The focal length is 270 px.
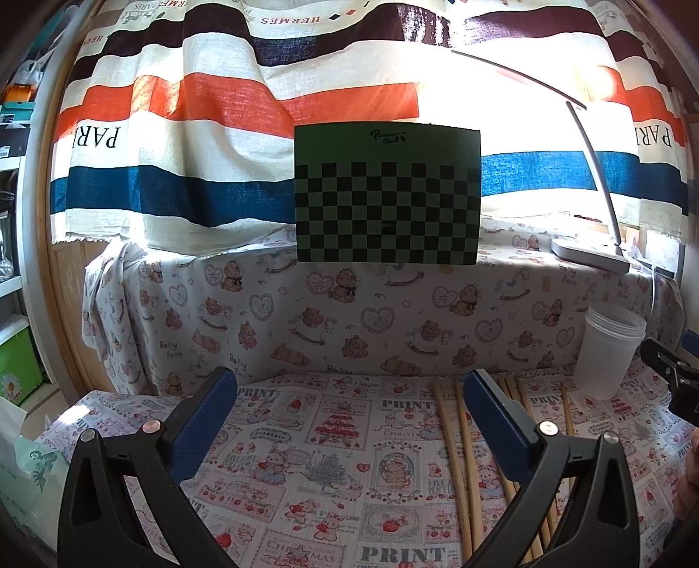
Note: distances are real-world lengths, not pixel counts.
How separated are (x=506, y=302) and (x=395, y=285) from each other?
0.439ft

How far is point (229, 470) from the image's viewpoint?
0.567 ft

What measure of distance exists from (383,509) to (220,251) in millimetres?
316

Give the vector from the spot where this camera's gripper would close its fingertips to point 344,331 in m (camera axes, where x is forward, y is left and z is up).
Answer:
(0.165, 0.004, -0.010)

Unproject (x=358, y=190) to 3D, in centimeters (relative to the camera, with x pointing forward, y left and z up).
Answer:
(22.7, -0.9, 9.0)

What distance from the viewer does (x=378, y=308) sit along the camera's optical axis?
283 mm

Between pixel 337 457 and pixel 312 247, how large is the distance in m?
0.19

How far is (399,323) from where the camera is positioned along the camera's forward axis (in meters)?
0.29

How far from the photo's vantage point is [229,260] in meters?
0.29

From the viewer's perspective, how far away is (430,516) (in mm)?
132

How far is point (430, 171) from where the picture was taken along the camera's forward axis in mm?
214

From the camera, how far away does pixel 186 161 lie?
273 mm

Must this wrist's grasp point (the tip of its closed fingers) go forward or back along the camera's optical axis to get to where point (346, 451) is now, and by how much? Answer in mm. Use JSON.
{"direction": "forward", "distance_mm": 71}

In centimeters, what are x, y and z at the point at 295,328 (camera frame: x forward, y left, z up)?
(30.1, 6.0, -4.2)

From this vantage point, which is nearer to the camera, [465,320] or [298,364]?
[465,320]

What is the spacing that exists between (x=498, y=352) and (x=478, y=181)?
203 mm

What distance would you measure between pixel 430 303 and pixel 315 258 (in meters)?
0.13

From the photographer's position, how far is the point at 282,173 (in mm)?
311

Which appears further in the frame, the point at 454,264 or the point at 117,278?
the point at 117,278

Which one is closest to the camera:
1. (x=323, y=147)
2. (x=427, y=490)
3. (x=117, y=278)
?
(x=427, y=490)

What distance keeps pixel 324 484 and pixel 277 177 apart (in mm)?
331

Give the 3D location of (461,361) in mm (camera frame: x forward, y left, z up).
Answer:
(296, -137, -84)

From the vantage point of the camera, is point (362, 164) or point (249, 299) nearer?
point (362, 164)

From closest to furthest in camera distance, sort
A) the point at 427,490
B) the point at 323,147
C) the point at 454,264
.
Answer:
the point at 427,490, the point at 323,147, the point at 454,264

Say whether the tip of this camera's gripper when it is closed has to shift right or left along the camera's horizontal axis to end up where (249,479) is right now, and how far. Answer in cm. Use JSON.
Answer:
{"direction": "left", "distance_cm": 7.8}

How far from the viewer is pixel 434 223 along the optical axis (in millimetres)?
230

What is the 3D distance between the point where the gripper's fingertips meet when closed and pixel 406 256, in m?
0.14
